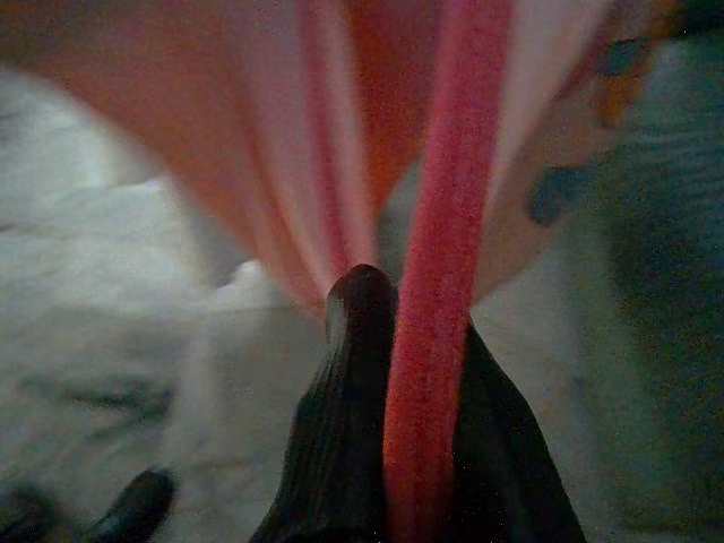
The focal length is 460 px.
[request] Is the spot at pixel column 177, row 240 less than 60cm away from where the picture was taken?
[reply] No
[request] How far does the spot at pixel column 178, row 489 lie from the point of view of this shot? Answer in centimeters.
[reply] Roughly 65.0cm
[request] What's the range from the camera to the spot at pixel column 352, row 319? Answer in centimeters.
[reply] Roughly 6.8cm
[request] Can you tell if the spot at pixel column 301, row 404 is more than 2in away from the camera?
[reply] Yes
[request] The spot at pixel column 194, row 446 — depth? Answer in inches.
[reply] Roughly 26.7in
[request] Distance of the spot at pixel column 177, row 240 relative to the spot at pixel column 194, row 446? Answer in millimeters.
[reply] Roughly 394mm
